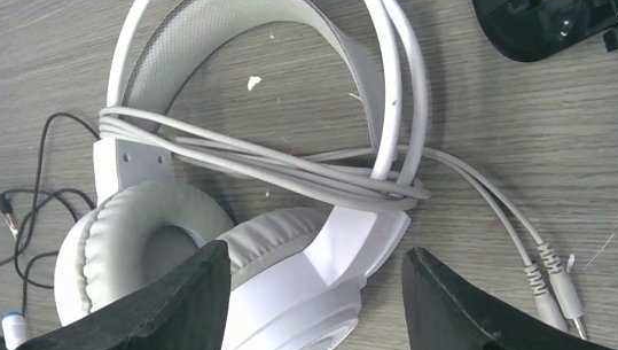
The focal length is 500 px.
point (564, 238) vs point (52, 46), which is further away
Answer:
Point (52, 46).
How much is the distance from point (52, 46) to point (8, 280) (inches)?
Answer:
Around 8.4 inches.
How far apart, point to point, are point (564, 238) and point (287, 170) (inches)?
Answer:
Around 4.8 inches.
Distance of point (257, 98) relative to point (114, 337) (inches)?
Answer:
Around 8.5 inches.
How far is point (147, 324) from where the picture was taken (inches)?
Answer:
Around 3.4 inches.
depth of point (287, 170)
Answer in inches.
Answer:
Around 7.9 inches.
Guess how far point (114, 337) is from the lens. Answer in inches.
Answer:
Around 3.1 inches.
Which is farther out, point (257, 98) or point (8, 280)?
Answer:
Point (8, 280).
